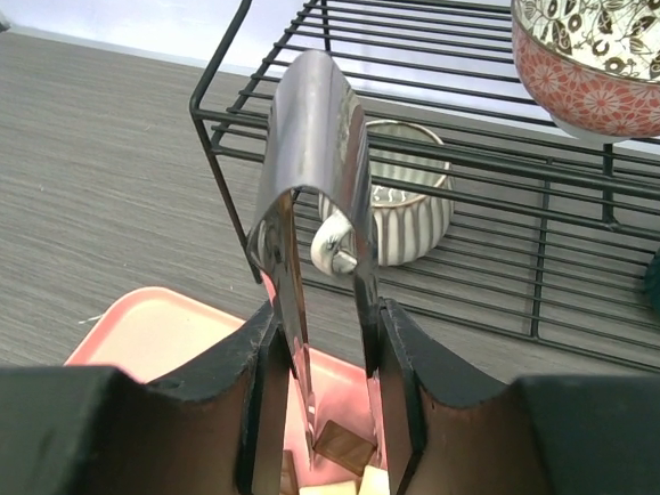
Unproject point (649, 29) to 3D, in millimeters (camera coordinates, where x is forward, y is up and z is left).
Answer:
(240, 120, -175)

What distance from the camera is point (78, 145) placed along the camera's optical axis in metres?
0.48

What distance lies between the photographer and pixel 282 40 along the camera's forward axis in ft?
1.02

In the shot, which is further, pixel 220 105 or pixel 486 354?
pixel 220 105

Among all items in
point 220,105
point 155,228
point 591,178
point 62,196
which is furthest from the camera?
point 220,105

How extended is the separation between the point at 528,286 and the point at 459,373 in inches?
11.32

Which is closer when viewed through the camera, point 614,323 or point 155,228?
point 614,323

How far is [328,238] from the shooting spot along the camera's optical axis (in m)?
0.28

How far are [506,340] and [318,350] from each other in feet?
0.45

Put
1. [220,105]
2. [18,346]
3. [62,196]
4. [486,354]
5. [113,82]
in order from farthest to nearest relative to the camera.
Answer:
1. [113,82]
2. [220,105]
3. [62,196]
4. [18,346]
5. [486,354]

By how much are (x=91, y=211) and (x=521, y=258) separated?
0.39 m

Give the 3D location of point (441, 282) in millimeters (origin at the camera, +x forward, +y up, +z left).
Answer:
(346, -27, -87)

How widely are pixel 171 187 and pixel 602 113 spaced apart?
365 millimetres

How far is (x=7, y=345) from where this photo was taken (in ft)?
1.14

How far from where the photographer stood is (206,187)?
431mm

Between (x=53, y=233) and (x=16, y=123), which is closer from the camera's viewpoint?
(x=53, y=233)

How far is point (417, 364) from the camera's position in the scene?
0.08m

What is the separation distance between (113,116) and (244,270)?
0.908 feet

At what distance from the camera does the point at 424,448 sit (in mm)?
68

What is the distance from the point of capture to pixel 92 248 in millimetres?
399

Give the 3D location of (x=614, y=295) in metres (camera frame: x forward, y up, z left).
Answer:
(0.324, -0.036, -0.214)

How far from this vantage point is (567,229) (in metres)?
0.36

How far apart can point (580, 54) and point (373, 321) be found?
230mm
